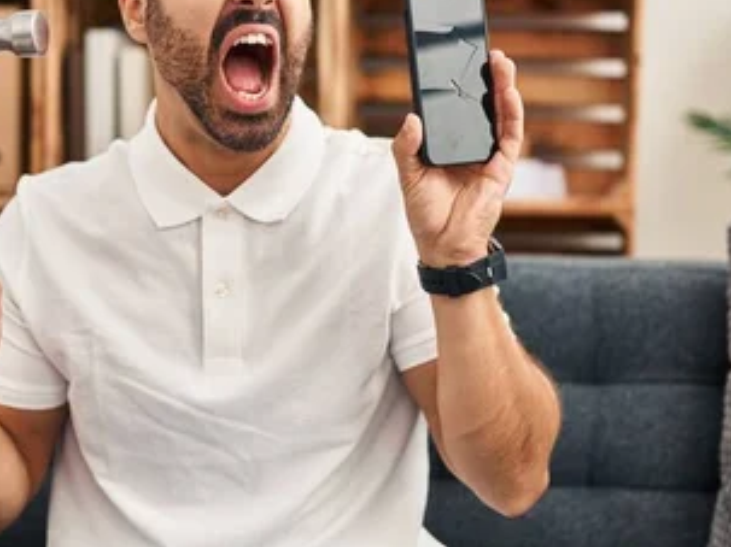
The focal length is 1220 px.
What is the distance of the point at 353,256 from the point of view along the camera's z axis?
47.9 inches

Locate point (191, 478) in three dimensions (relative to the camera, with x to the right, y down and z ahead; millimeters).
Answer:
(-168, 199, 1175)

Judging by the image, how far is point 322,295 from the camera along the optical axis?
121cm

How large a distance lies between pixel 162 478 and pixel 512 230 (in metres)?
1.66

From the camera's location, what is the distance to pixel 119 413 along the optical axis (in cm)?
119

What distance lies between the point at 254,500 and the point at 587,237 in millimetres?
1734

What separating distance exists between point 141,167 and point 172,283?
0.43 ft

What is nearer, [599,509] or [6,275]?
[6,275]

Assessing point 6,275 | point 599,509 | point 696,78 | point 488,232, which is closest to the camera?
point 488,232

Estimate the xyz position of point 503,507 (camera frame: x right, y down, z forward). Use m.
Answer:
(0.13, 0.22, 1.17)

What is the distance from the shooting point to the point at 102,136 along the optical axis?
7.81 ft

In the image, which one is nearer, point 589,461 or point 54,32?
point 589,461

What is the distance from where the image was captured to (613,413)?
5.20ft

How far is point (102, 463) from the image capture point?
1.20 metres

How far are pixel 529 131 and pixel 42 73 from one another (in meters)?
1.09

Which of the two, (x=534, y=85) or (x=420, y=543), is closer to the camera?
(x=420, y=543)

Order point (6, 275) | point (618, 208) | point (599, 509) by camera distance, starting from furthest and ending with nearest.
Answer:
1. point (618, 208)
2. point (599, 509)
3. point (6, 275)

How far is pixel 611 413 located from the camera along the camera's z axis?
1587 mm

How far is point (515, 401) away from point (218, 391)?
0.94 feet

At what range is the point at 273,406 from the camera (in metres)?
1.18

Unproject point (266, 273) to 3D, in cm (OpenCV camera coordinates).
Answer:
(-10, 0, 122)

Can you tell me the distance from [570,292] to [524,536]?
0.32m

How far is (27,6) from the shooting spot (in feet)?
8.27
